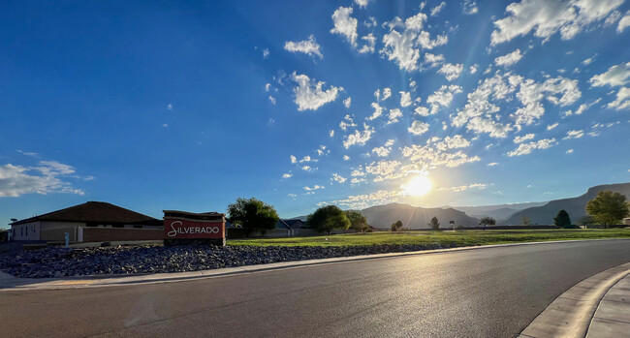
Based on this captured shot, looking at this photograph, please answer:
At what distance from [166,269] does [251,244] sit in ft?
51.0

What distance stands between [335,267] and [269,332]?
9.08 metres

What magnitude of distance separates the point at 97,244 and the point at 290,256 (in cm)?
2066

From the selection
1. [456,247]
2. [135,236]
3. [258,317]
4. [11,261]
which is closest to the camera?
[258,317]

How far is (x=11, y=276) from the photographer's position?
41.2 ft

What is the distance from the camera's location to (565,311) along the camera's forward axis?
21.9ft

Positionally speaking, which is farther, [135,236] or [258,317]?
[135,236]

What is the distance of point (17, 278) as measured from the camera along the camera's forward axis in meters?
12.1

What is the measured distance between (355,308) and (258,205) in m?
64.7

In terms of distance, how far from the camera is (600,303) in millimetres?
6961

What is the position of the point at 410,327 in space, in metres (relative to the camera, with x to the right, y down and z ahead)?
(1.78, 2.97, 5.59)

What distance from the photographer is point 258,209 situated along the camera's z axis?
228ft

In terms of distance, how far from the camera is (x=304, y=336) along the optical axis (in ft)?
17.0

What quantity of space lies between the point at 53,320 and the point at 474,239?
3679 centimetres

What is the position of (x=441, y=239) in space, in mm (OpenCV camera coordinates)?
(14702, 8224, 34781)

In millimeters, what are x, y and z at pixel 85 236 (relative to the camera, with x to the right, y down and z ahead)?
(-21641, 6405, 28250)

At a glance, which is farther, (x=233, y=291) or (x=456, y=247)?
(x=456, y=247)

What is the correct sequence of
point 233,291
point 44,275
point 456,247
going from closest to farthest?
point 233,291 → point 44,275 → point 456,247

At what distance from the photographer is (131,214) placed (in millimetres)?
50688

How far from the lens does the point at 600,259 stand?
1606cm

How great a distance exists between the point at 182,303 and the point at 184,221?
1494 centimetres

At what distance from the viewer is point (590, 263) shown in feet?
46.8

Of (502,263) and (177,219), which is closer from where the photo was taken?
(502,263)
